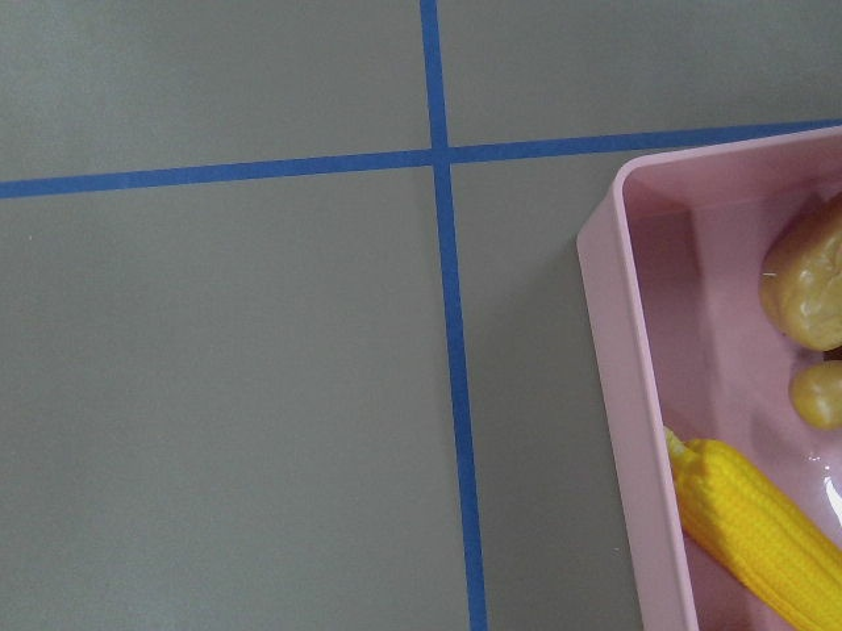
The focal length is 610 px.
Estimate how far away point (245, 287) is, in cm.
36.2
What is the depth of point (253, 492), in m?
0.356
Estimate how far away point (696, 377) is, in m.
0.358
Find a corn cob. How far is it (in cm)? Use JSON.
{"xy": [738, 515], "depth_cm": 31.6}
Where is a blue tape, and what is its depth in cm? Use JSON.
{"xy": [475, 577], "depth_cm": 35.4}
